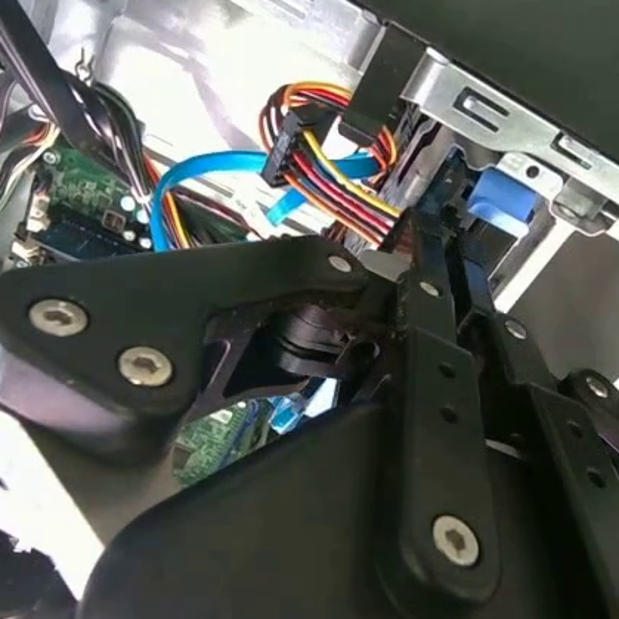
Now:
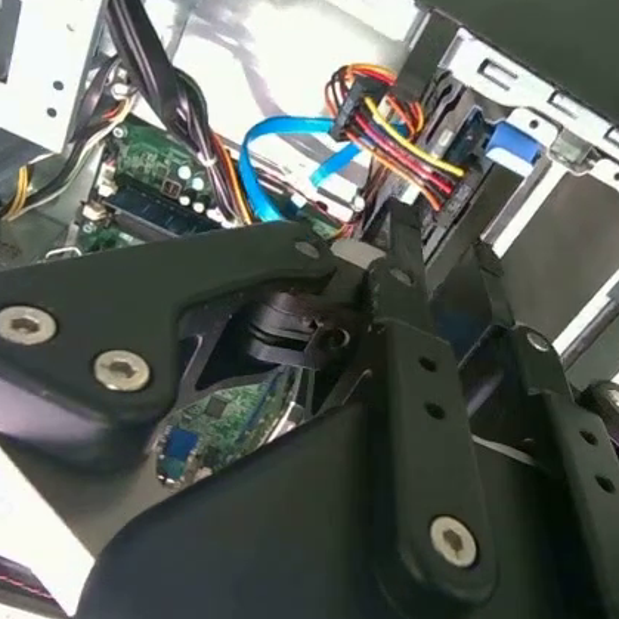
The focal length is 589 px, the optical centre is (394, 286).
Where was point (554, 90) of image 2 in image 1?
[559, 132]
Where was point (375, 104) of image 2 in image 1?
[319, 140]
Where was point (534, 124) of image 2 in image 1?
[531, 172]
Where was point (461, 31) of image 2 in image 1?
[430, 52]
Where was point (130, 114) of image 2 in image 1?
[60, 137]
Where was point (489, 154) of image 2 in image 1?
[471, 208]
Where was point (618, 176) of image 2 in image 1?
out of view
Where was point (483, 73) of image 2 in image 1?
[462, 107]
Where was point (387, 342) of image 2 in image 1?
on the gripper
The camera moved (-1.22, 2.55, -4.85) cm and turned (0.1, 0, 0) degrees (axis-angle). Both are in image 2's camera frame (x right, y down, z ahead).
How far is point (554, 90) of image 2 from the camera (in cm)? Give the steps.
In image 1: (559, 132)
Lens distortion: small
Without the rotation = (559, 132) rotated by (-0.1, 0, 0) degrees = (559, 133)
Shift in y = 133 - 90 = 43 px
Pixels from centre = 133 - 286 = -153 px
Depth = (focal length * move down - pixels from centre * move ahead) / shift = (589 * 2.55 - (-153) * (-4.85)) / 43 = (1501.95 - 742.05) / 43 = 759.9 / 43 = 17.7 cm
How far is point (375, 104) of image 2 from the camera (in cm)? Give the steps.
In image 1: (319, 140)
Lens distortion: small
Without the rotation = (319, 140) rotated by (-0.1, 0, 0) degrees = (319, 141)
Shift in x = 319 - 375 = -56 px
Pixels from centre = 319 - 394 = -75 px
Depth = (focal length * move right - pixels from centre * move ahead) / shift = (589 * (-1.22) - (-75) * (-4.85)) / (-56) = (-718.58 - 363.75) / (-56) = -1082.33 / (-56) = 19.3 cm
